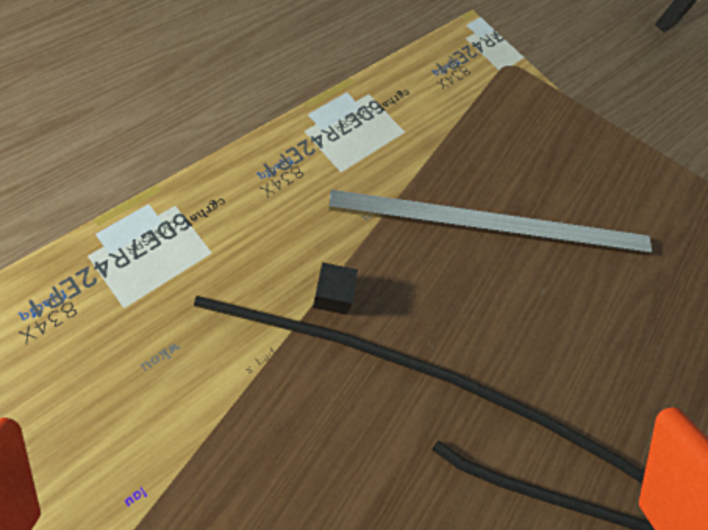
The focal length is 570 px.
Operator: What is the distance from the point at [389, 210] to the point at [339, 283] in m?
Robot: 0.07 metres
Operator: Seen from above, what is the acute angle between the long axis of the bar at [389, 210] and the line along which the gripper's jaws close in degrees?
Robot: 6°
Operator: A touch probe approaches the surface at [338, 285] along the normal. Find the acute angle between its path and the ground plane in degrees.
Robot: 90°
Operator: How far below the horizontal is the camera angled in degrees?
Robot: 65°
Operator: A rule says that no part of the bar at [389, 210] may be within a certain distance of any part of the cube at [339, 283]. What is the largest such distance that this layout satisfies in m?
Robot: 0.04 metres
